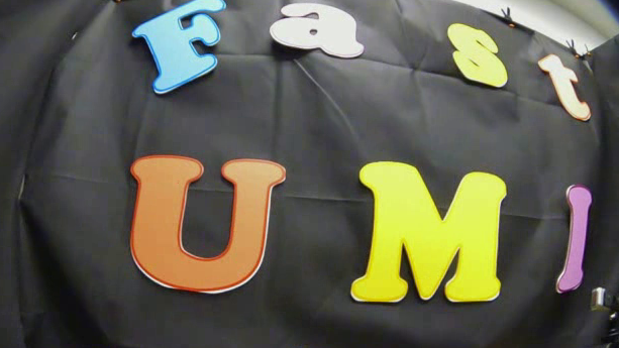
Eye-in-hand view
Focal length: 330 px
1. Need the closer of the point at 471,325 and the point at 181,16 to the camera. Reply in plain English.
The closer one is the point at 471,325.
2. Distance of the point at 396,194 relative to the point at 392,108, in meters? Reply in plain English.
~0.250 m
3. What's the z-distance of the point at 392,108 from the camera, in meters? Reply in plain English.
It's 0.801 m away.
